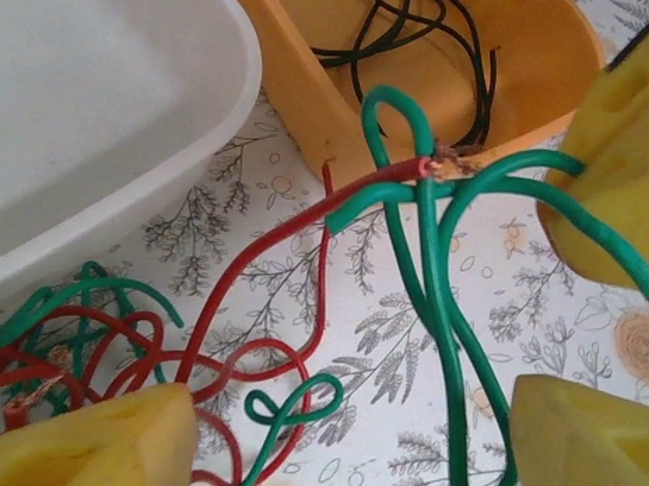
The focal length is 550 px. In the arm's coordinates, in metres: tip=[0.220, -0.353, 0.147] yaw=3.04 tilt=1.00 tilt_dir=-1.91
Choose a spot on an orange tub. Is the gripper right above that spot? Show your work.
Orange tub: at (519, 11)
Going straight down, the gripper lands at: (232, 458)
Error right in the image ≈ 0.130 m
Error up in the image ≈ 0.224 m
Image right, in the arm's axes = (cos(yaw), sin(yaw)) = (cos(3.04), sin(3.04)) = (-0.995, 0.101)
Image up, in the arm's axes = (-sin(yaw), cos(yaw)) = (-0.101, -0.995)
Move = error right × image right + error up × image up = 0.130 × (-0.995, 0.101) + 0.224 × (-0.101, -0.995) = (-0.152, -0.210) m
Target = tip + move = (0.220, -0.353) + (-0.152, -0.210) = (0.068, -0.563) m
Distance to move = √((-0.152)² + (-0.210)²) = 0.259 m
Lined up (within 0.02 m)? 0.259 ≥ 0.02, so no
